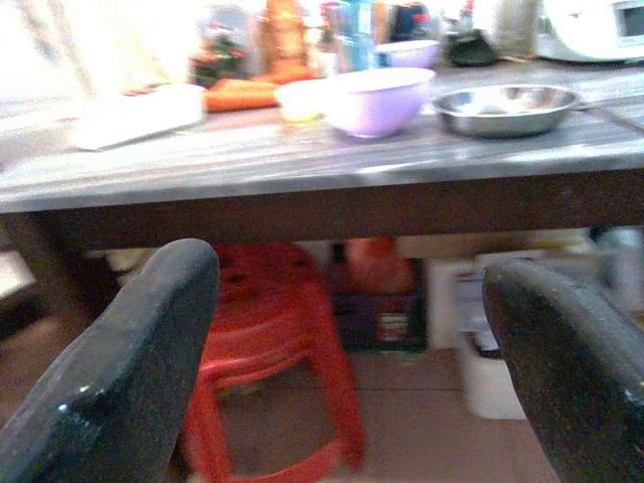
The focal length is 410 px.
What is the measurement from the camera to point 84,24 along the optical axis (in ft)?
3.076

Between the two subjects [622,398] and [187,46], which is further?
[187,46]

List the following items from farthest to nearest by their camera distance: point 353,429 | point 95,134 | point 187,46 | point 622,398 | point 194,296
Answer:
point 187,46
point 353,429
point 95,134
point 194,296
point 622,398

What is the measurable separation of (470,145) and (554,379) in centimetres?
38.2

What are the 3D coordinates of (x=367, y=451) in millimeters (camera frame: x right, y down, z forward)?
(90, 456, 893)

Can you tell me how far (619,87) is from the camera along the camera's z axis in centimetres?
55.3

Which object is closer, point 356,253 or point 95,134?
point 95,134

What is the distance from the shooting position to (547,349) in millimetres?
76

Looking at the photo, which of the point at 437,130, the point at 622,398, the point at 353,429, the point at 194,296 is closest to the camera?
the point at 622,398

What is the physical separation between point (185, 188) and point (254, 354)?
30.8cm

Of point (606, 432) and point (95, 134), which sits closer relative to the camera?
point (606, 432)

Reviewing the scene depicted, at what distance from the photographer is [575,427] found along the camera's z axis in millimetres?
68

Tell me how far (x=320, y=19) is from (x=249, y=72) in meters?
0.192

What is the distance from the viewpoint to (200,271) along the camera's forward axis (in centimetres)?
8.7

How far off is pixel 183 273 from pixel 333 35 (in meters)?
0.679

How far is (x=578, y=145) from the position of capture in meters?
0.385

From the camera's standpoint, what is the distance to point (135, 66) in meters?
1.000

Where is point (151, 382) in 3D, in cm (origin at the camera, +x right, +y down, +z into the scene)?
(-2.8, 2.2, 6.4)

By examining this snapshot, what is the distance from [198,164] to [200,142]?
11.1 cm

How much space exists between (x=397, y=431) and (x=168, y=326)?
3.161 feet

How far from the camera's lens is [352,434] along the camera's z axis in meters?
0.820

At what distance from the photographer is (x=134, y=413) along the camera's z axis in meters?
0.061

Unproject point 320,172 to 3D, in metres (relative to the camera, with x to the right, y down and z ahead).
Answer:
(-0.006, -0.067, 0.401)
